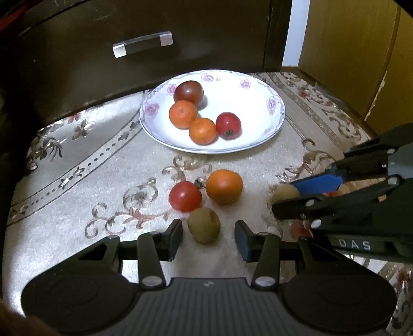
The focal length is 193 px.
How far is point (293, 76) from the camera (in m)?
0.331
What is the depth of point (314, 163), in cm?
20.4
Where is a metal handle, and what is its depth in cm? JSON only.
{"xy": [142, 48], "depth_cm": 22.2}
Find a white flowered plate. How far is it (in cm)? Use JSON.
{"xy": [273, 124], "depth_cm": 20.4}
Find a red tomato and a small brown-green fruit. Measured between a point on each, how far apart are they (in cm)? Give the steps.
Red tomato: pixel (185, 196), depth ≈ 16.3 cm
Small brown-green fruit: pixel (204, 225), depth ≈ 14.8 cm
Difference in the image plane ≈ 2.7 cm
Depth difference = 16.3 - 14.8 = 1.5 cm
Total distance = sqrt(difference in the image plane^2 + depth difference^2) = sqrt(2.7^2 + 1.5^2) = 3.1 cm
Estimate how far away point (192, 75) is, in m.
0.270
